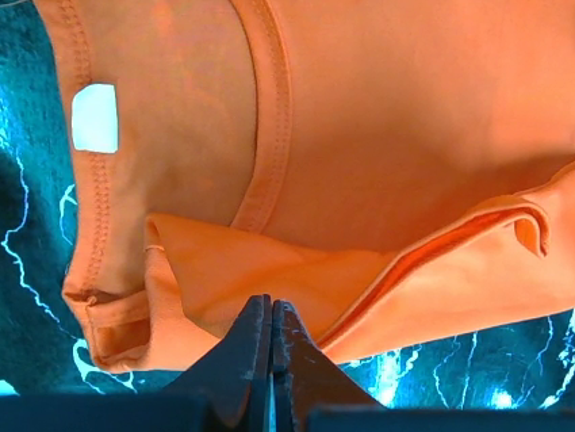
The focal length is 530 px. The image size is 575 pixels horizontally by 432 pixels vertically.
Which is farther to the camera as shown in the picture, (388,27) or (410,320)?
(410,320)

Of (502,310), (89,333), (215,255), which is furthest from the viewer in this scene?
(502,310)

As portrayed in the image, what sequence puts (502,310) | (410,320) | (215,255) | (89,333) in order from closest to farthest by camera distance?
(215,255) → (89,333) → (410,320) → (502,310)

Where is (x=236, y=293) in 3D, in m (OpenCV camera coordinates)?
(-0.020, 0.030, 0.200)

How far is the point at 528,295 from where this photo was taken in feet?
0.989

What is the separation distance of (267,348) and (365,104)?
0.164 metres

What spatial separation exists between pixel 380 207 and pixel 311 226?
0.119 ft

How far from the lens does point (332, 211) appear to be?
25.5cm

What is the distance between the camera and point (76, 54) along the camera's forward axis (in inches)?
7.85

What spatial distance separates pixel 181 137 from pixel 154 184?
2.3cm

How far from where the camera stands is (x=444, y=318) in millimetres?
282

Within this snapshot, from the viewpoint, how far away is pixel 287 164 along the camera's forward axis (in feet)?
0.794

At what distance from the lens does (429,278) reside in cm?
25.5

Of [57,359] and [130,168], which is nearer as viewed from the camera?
[130,168]

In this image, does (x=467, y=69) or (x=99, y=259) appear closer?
(x=99, y=259)

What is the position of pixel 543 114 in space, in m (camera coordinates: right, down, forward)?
(0.131, -0.052, 0.273)

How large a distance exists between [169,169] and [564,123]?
8.01 inches

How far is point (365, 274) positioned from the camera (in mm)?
235

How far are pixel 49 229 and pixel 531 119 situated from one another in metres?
0.238

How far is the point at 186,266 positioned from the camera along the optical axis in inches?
7.98

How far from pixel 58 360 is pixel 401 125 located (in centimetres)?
19.8

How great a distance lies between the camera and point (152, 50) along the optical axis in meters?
0.209

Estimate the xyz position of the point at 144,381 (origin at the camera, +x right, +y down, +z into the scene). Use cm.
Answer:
(-7.3, 8.4, 26.3)
